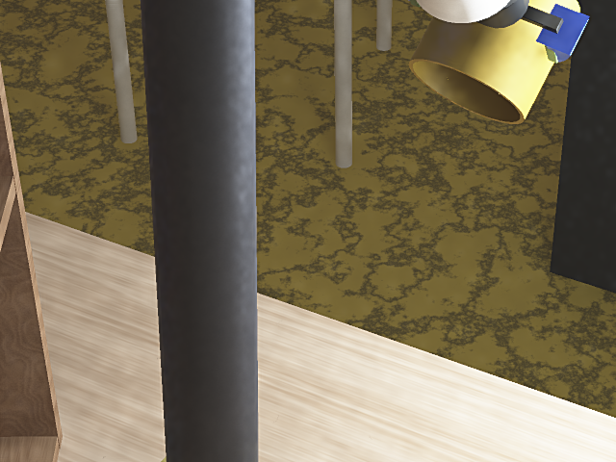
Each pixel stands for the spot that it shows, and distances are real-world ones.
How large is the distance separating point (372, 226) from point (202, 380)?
66.18 inches

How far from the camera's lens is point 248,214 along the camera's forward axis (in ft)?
2.537

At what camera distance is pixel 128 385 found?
4.211 feet

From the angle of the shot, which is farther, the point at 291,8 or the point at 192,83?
the point at 291,8

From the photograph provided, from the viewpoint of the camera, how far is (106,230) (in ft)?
8.185

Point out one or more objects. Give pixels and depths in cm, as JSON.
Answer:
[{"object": "mug", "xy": [486, 62], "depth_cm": 100.7}]

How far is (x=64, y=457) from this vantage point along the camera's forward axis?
122.1 cm

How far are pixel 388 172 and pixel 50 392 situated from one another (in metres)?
1.469

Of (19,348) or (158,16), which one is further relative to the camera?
(19,348)

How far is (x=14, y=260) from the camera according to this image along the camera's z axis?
110.9 centimetres

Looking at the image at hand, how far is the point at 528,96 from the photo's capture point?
3.370 ft

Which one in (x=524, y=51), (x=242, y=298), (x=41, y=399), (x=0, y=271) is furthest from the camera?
(x=41, y=399)

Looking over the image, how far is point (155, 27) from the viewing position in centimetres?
70.6

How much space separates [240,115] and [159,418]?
1.852 ft

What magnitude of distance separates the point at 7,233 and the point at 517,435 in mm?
432

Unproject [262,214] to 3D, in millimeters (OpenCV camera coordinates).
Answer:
(-74, -27, 2521)

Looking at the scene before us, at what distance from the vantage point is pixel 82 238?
4.720 ft

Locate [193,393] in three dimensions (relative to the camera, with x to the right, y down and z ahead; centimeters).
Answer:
(-6.1, 8.6, 82.4)
